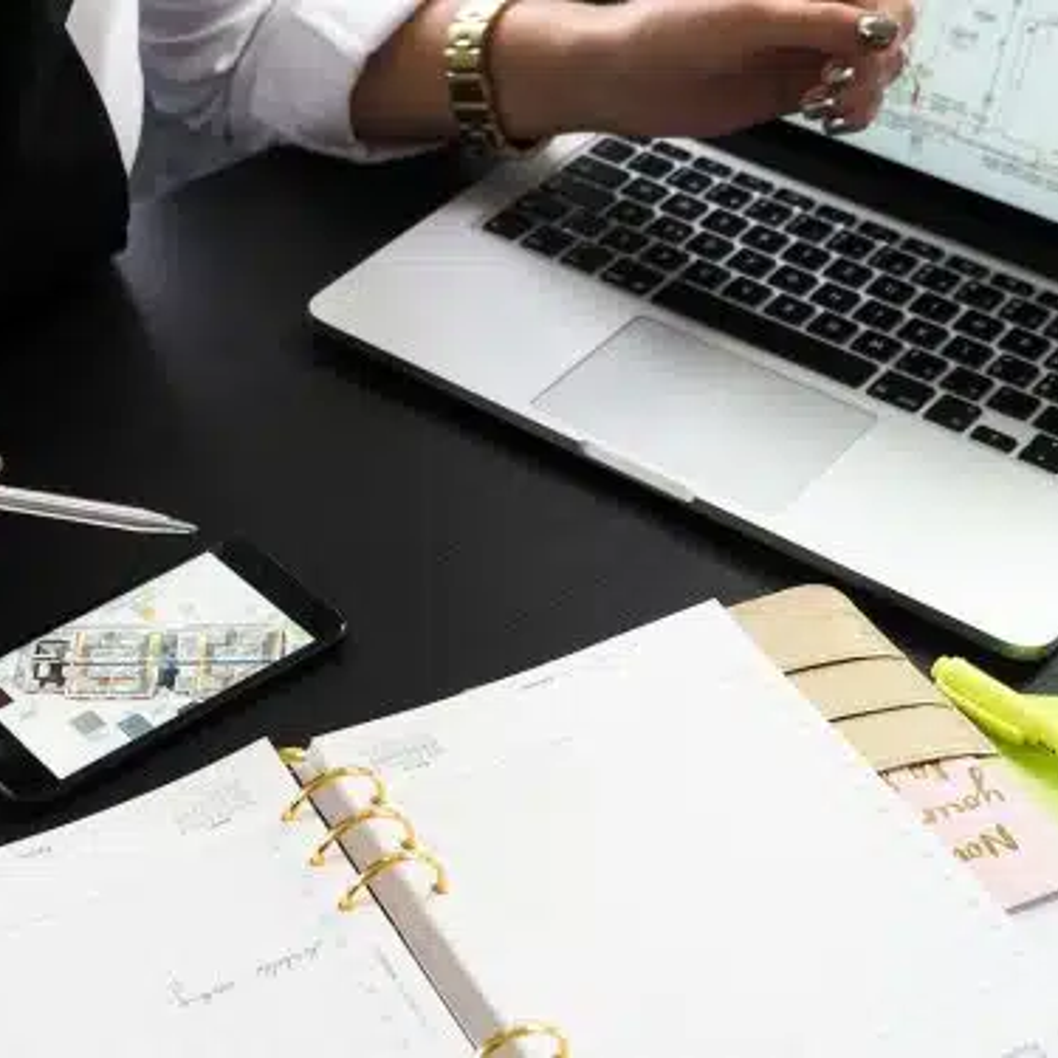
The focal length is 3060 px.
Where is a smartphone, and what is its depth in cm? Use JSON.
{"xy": [134, 672], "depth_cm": 95.7}
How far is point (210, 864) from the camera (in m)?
0.872
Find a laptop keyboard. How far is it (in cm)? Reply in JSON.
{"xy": [870, 306], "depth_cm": 107.2}
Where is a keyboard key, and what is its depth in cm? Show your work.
Position in the image: (765, 334)
Endpoints: (658, 292), (870, 376)
Size in the image = √((870 − 658)² + (376 − 292)²) = 228 px
Physical size ≈ 7.9 cm
Distance = focal length × physical size / size in the image = 3060 × 7.9 / 228 = 106.0 cm
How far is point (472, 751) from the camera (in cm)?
89.6
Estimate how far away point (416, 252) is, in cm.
112.9
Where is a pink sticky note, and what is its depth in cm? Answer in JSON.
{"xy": [991, 828], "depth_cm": 87.8}
